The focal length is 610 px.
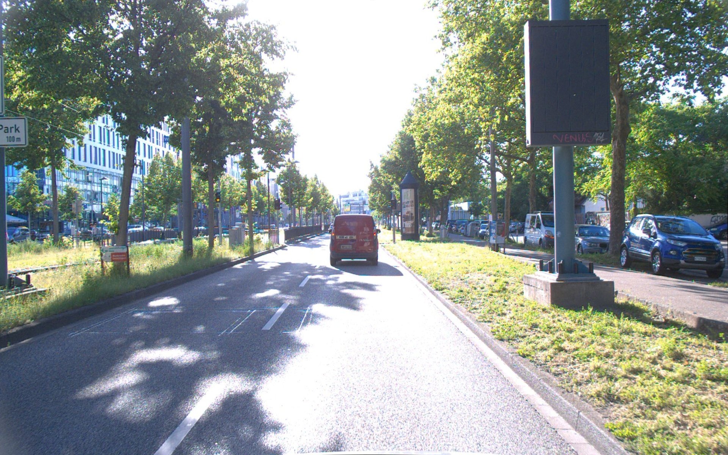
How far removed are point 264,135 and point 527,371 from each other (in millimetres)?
31157

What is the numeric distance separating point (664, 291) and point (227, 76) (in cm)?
1103

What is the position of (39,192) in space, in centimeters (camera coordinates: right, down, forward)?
(-2951, -270, 5470)

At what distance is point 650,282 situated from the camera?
1278 centimetres

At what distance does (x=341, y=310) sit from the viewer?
10.7 meters

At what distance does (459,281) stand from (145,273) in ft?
25.6

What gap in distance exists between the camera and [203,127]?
23616 mm

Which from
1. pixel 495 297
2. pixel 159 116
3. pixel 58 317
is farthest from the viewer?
pixel 159 116

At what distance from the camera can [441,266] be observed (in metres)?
18.1

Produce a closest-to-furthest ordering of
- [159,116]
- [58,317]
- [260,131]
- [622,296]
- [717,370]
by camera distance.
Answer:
[717,370]
[58,317]
[622,296]
[159,116]
[260,131]

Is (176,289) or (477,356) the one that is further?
(176,289)

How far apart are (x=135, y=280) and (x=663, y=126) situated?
40.2 metres

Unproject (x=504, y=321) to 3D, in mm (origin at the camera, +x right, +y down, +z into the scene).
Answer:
(1893, 1308, 8613)

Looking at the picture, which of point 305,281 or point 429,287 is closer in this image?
point 429,287

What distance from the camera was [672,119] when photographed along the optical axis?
4321 cm

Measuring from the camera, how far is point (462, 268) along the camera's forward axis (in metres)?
17.1

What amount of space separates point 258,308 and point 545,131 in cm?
575

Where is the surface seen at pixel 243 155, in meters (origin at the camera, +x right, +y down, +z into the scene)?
(-7.04, -3.61, 34.13)

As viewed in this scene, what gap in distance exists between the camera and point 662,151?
149 ft

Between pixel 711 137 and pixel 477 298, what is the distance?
39.2 metres

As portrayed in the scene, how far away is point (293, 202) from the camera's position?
5463cm

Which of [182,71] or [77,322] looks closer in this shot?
[77,322]

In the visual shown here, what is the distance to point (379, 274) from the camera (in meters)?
18.0
